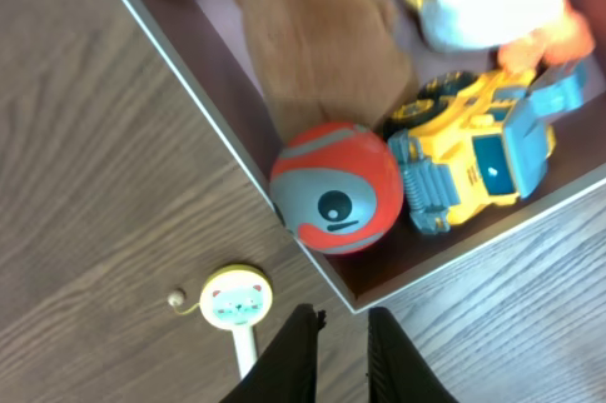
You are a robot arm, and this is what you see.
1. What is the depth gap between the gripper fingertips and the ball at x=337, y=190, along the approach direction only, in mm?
The ball at x=337, y=190 is 69 millimeters ahead.
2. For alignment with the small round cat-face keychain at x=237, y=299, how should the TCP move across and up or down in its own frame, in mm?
To line the gripper up with the small round cat-face keychain at x=237, y=299 in its own frame, it should move 76 millimeters to the left and 132 millimeters down.
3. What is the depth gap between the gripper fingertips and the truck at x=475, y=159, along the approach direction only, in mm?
The truck at x=475, y=159 is 97 millimeters ahead.
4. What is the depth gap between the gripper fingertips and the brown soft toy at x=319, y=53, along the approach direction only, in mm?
The brown soft toy at x=319, y=53 is 112 millimeters ahead.
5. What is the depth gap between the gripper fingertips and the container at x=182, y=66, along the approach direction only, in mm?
The container at x=182, y=66 is 111 millimeters ahead.
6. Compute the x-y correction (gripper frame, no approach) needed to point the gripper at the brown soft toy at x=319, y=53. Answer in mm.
The alignment correction needed for the brown soft toy at x=319, y=53 in the gripper's frame is 10 millimeters to the left and 43 millimeters up.
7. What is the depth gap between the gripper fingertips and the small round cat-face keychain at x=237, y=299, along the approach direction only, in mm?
The small round cat-face keychain at x=237, y=299 is 151 millimeters ahead.
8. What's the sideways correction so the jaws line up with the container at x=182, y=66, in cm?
Close to 7.1 centimeters to the left.
